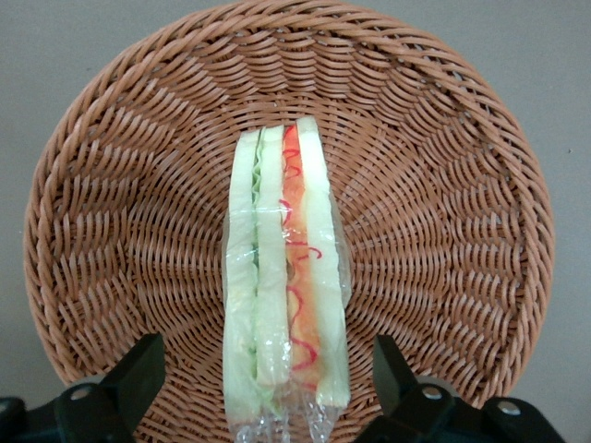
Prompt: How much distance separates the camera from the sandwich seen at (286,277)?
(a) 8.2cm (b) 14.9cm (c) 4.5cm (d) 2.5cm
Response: (b) 14.9cm

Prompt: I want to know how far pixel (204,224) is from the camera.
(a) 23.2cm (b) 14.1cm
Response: (a) 23.2cm

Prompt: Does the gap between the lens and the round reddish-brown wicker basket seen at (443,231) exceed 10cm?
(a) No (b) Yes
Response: (b) Yes

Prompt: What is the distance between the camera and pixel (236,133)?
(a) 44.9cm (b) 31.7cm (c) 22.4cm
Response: (c) 22.4cm

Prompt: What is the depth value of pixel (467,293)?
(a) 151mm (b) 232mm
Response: (b) 232mm

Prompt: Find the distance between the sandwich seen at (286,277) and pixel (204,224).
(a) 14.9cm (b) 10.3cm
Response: (b) 10.3cm

